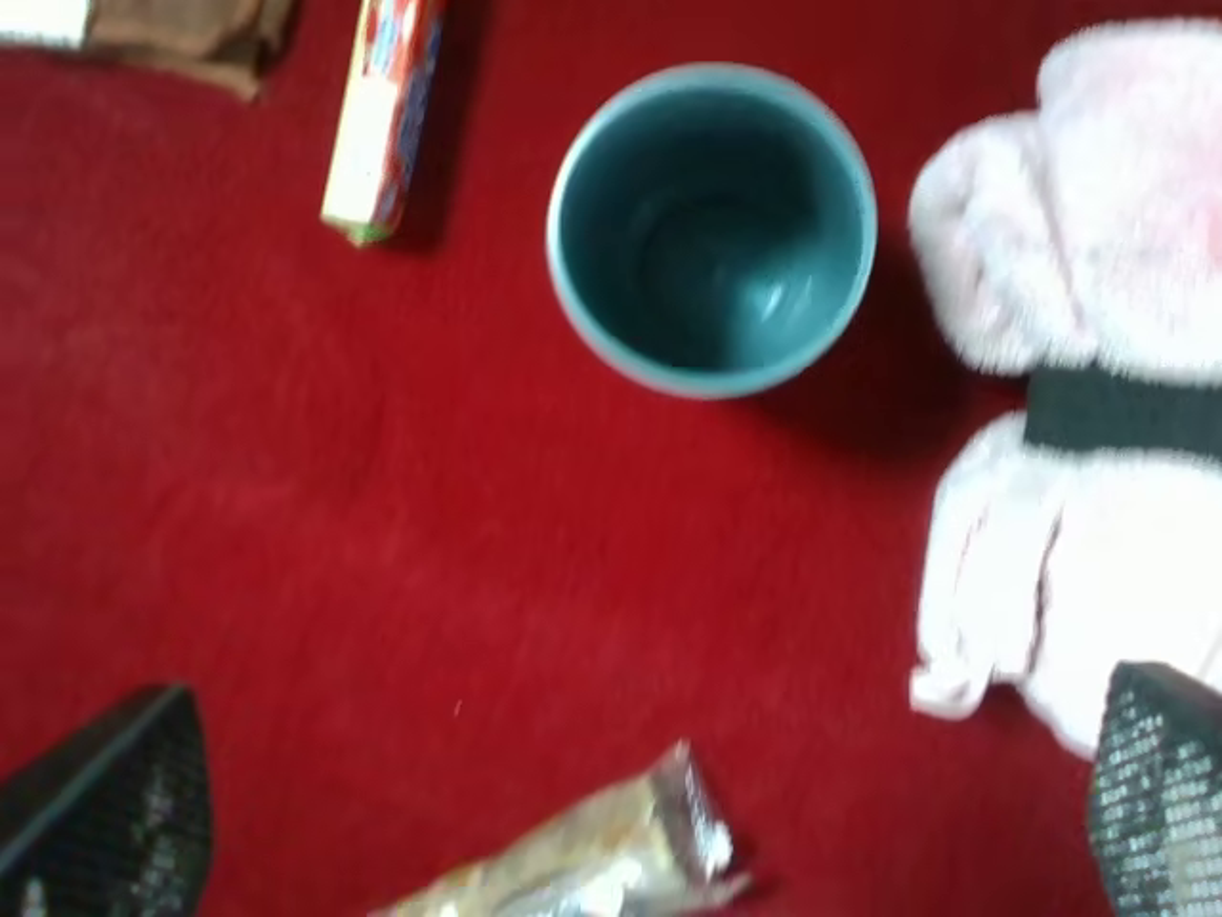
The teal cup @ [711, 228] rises 0.115 m from the tabletop.
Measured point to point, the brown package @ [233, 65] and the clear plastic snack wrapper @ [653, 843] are 0.274 m apart.
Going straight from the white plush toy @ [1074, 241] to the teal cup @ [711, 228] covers 0.111 m.
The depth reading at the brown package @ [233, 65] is 0.371 m.
